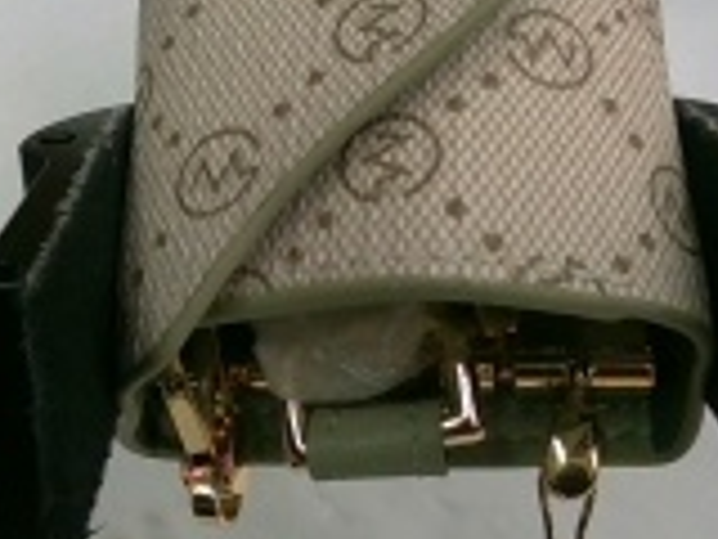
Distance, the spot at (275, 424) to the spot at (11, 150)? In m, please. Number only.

0.137

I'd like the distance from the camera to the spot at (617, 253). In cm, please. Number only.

8.2

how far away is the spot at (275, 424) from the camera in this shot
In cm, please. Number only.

9.3

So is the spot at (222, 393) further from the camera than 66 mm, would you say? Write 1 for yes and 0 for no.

1

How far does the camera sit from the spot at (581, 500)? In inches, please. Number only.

6.7

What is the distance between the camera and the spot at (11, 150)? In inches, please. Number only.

8.1

